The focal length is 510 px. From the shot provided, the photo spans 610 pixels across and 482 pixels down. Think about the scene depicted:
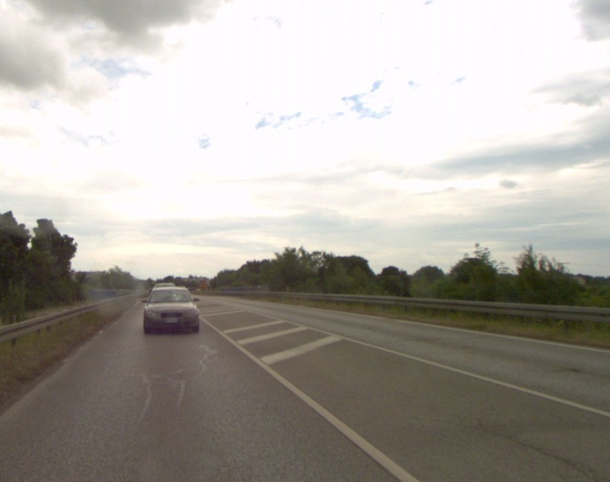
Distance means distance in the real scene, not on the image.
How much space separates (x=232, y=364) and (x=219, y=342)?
366 centimetres

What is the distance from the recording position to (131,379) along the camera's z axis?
8.20 metres

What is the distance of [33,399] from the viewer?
6.54 metres

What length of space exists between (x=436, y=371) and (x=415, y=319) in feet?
33.3

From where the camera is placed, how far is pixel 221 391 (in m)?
7.48

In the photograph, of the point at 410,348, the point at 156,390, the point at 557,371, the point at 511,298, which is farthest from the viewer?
the point at 511,298

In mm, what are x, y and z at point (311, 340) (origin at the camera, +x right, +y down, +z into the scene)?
(55, 2658, 13952)

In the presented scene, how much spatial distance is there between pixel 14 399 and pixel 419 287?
61.1 ft

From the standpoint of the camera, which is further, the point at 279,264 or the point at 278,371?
the point at 279,264

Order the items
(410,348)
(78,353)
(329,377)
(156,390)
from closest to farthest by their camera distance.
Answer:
1. (156,390)
2. (329,377)
3. (78,353)
4. (410,348)

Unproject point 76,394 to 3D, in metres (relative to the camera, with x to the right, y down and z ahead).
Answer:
(-3.41, 2.30, 6.95)

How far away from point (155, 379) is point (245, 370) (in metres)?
1.76

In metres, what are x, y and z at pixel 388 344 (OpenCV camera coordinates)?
(1.87, 2.55, 13.26)

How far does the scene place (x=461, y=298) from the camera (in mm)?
21379

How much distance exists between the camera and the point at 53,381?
783cm

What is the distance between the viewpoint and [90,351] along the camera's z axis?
11547 mm

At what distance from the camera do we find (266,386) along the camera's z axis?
25.8ft

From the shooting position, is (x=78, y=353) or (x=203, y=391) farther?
(x=78, y=353)

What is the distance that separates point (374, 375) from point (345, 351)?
9.88 ft

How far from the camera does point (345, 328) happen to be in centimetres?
1733

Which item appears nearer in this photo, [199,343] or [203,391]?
[203,391]

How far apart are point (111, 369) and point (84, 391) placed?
6.59 feet

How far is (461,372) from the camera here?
936 centimetres
